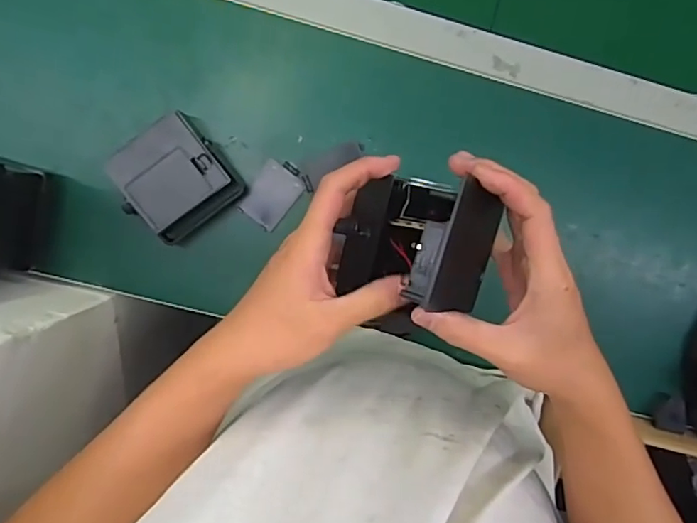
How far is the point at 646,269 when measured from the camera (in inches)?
22.79

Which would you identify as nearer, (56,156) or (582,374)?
(582,374)

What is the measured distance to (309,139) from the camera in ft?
1.830

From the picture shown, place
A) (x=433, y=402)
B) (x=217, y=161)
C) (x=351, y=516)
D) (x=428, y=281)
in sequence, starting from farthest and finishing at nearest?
(x=217, y=161) → (x=433, y=402) → (x=428, y=281) → (x=351, y=516)

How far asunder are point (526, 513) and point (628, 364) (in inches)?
12.07

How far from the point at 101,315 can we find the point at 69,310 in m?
0.063

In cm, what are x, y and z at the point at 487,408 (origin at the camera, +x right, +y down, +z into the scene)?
(9.7, 10.2, 38.6)

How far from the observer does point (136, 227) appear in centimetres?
56.6

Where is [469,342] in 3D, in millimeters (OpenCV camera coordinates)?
(70, 47, 319)

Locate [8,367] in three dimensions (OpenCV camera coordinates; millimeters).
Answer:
(-237, 74, 411)

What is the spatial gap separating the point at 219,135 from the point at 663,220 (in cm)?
46.7

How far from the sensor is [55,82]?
55.4 cm

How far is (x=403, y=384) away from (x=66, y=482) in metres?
0.212

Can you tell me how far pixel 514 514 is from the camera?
32.5 centimetres

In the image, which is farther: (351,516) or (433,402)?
(433,402)

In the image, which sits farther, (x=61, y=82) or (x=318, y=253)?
(x=61, y=82)

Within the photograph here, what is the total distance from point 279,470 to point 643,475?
223mm

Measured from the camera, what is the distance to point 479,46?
0.554 m

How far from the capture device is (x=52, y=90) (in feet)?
1.817

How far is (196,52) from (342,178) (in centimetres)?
30.3

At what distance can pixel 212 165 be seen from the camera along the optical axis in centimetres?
52.2

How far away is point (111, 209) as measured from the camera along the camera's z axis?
561 mm

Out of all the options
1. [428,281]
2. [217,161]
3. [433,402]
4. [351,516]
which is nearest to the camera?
[351,516]
